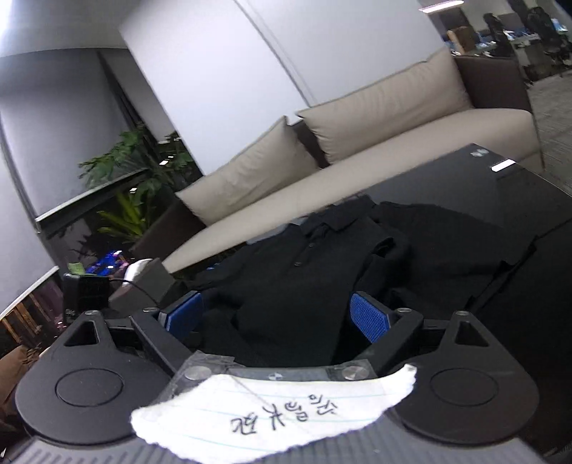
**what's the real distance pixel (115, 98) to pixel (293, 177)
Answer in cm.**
About 234 centimeters

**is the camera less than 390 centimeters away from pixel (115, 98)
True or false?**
True

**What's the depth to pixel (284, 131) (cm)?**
About 139 centimeters

